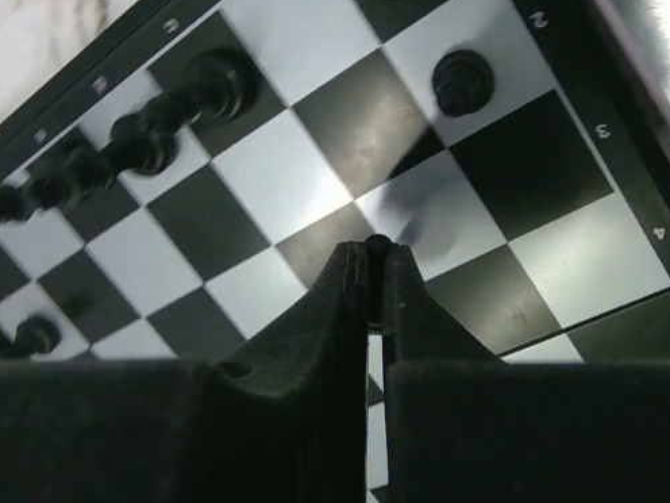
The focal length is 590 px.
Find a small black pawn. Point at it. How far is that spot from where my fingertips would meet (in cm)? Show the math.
Where the fingertips would meet: at (379, 256), depth ≈ 14.9 cm
Small black pawn: at (462, 73), depth ≈ 14.2 cm
Forward = object depth − fingertip depth = 14.2 − 14.9 = -0.7 cm
Right of the fingertips ≈ 2.0 cm
Down from the fingertips ≈ -4.5 cm
Distance = √(forward² + right² + down²) = √((-0.7)² + 2.0² + (-4.5)²) = 5.0 cm
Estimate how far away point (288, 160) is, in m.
0.168
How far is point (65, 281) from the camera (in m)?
0.207
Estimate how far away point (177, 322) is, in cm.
20.2
